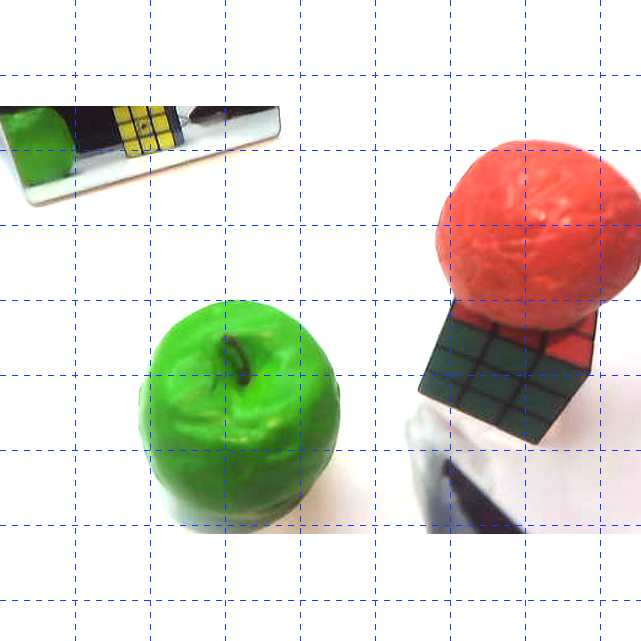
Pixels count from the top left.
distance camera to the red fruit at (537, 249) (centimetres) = 19.4
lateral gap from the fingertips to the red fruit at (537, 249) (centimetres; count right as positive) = 10.5
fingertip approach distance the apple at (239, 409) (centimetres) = 7.7
